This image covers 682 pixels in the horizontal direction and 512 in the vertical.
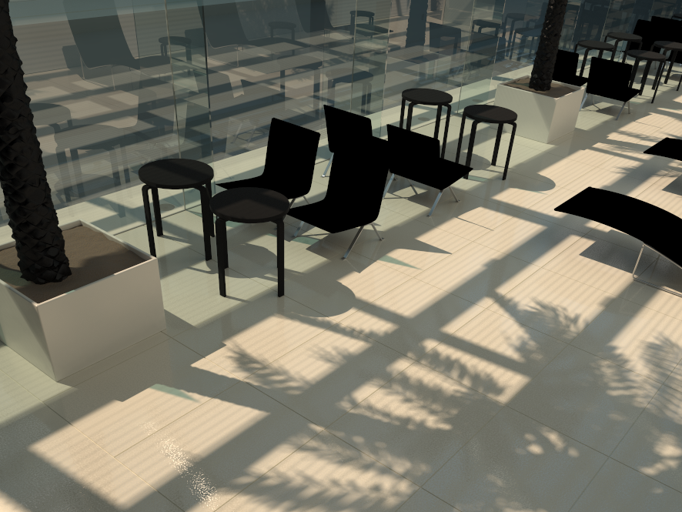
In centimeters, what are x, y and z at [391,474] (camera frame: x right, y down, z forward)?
(33, 141, 420)

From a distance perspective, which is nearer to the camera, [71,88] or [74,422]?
[74,422]

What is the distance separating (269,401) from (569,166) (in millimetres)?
6570

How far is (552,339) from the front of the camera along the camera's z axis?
5747mm

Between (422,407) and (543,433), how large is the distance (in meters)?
0.88

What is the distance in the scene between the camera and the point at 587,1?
1416 centimetres

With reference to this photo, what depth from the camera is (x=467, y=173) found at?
900cm

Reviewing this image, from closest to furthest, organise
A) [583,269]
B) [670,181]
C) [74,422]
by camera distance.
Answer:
[74,422]
[583,269]
[670,181]

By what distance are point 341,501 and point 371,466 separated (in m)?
0.38

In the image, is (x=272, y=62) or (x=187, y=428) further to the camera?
(x=272, y=62)

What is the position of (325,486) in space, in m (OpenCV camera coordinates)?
(-0.10, 1.45, 4.07)

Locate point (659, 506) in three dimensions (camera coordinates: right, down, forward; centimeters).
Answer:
(205, 159, 405)

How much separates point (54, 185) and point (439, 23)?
20.5ft

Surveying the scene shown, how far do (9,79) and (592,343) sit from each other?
472cm

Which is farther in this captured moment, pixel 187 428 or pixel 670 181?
pixel 670 181

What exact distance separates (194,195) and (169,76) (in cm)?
118

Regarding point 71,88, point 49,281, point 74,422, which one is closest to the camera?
point 74,422

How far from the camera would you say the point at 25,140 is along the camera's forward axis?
178 inches

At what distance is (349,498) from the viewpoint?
13.1 ft

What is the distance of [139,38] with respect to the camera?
6.66 m

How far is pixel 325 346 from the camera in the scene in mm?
5473

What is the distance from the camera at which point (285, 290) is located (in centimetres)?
624

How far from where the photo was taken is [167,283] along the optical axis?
6.23 metres
